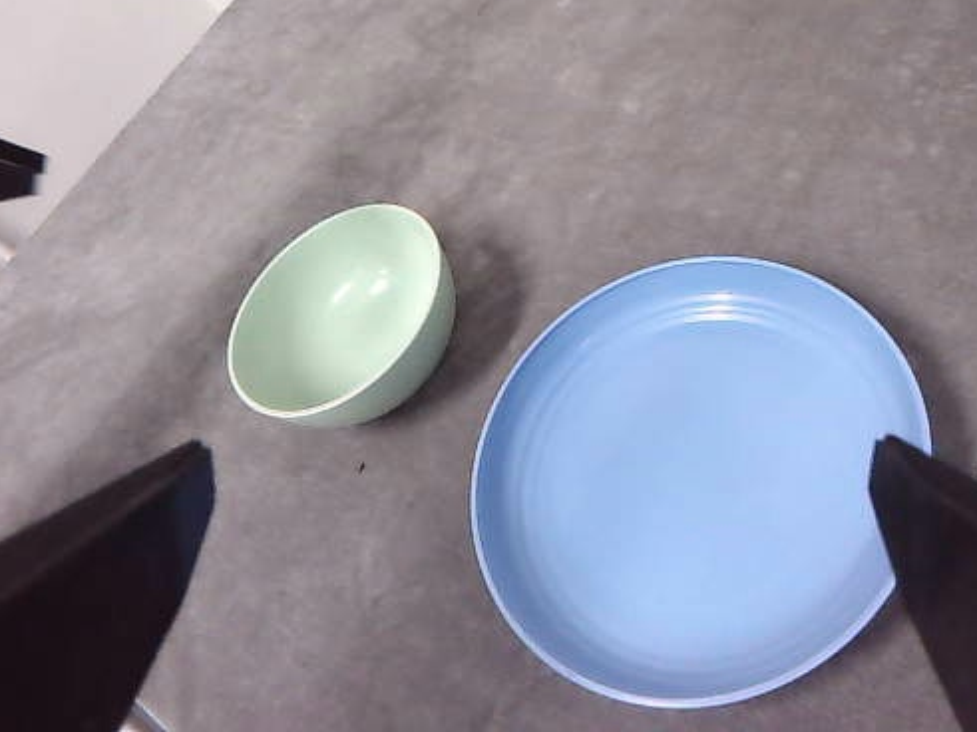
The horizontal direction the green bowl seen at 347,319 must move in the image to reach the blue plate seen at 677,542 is right.
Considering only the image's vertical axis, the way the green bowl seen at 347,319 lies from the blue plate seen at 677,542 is up.
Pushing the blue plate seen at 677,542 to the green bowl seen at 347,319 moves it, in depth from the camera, farther
